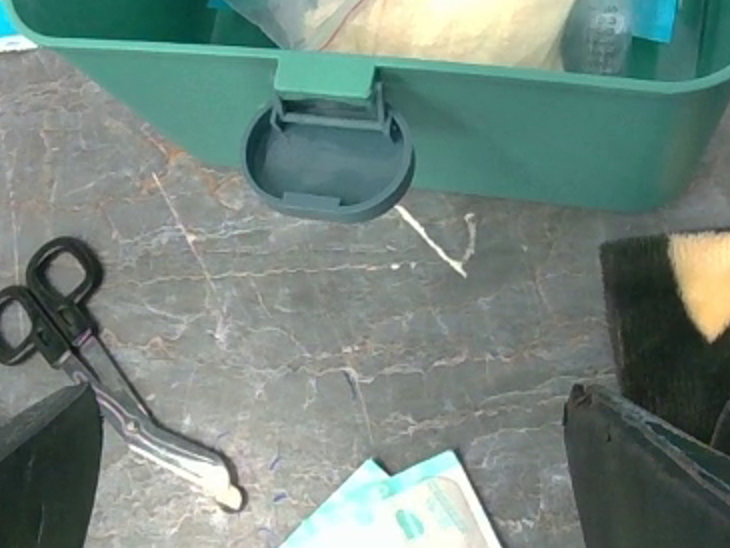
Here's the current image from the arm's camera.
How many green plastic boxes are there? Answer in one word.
One
Depth estimate for pixel column 31, row 31, please. (Unit: millimetres) Digits only.
253
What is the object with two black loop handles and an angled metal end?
A pair of bandage scissors
how far is pixel column 195, row 137 from the open medicine kit near column 497, row 143 in real life
(Unit: millimetres) Digits only.
122
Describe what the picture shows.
A robot gripper is over a grey marbled surface with an open green plastic box, black-handled scissors, teal and white packets, and a dark fuzzy item with a yellowish patch.
How far away does the open medicine kit near column 497, row 143 sit from the point where this was shot? (Unit: millimetres) Digits only.
267
